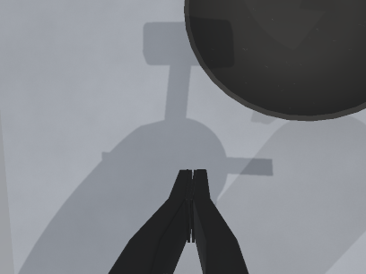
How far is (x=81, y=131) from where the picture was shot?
0.195m

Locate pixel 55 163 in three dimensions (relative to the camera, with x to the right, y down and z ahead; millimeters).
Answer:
(-98, 19, 201)

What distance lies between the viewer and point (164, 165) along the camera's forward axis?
0.179 m

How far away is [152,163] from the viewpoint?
181 mm

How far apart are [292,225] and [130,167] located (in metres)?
0.120

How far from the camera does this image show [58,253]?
20.0 centimetres

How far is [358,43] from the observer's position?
138 mm

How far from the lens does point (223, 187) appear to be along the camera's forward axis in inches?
6.64

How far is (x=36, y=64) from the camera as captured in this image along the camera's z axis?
0.670ft

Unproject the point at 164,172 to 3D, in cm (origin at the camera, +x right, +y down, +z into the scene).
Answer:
(-1.2, 2.5, 17.9)

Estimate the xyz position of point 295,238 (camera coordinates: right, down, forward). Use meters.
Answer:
(0.075, 0.067, 0.158)

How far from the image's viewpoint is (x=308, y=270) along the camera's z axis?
0.156 meters

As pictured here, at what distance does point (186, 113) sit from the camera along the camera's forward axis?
17.4cm
